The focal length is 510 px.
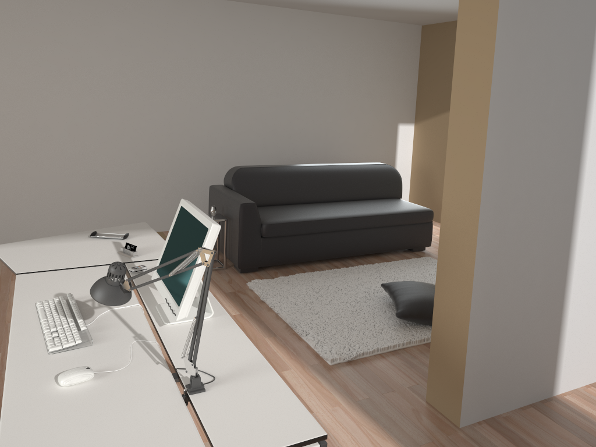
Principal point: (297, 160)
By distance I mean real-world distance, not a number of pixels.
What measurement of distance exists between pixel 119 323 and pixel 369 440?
132 cm

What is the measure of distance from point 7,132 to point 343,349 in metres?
3.86

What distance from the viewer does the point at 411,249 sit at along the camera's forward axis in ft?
17.9

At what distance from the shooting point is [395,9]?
19.3ft

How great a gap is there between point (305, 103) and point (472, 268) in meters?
4.20

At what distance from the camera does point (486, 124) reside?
2.37m

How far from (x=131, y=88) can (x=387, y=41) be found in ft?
11.1

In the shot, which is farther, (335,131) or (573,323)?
(335,131)

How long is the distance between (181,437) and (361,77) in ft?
19.0

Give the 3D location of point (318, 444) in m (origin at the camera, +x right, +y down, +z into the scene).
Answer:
(0.06, 0.78, 1.41)

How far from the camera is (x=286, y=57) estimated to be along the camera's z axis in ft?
20.4

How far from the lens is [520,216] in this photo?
255cm

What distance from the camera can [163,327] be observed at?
199 cm

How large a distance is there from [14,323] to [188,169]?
393 cm

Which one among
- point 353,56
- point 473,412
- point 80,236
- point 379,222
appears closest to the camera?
point 473,412

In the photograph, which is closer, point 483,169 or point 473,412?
point 483,169

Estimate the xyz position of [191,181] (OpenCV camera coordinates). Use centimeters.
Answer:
(-122, 24, 589)

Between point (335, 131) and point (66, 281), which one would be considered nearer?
point (66, 281)

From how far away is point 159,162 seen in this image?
5.69 m

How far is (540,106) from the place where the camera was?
8.22 ft

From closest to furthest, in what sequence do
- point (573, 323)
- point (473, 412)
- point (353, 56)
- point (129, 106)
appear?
point (473, 412), point (573, 323), point (129, 106), point (353, 56)

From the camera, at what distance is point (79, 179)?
17.5 feet

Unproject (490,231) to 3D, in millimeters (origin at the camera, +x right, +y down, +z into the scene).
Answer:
(928, 343, 2465)
